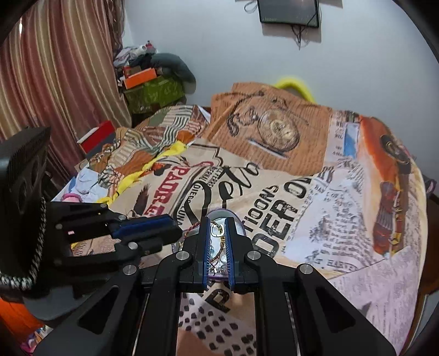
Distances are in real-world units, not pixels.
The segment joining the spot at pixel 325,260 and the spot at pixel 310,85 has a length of one hundred twenty-three centimetres.
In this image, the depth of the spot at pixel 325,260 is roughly seventeen centimetres.
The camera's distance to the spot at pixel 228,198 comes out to twenty-nine centimetres.
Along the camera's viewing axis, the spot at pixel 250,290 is seven centimetres out.
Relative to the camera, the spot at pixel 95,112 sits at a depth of one hundred twenty-seven centimetres.
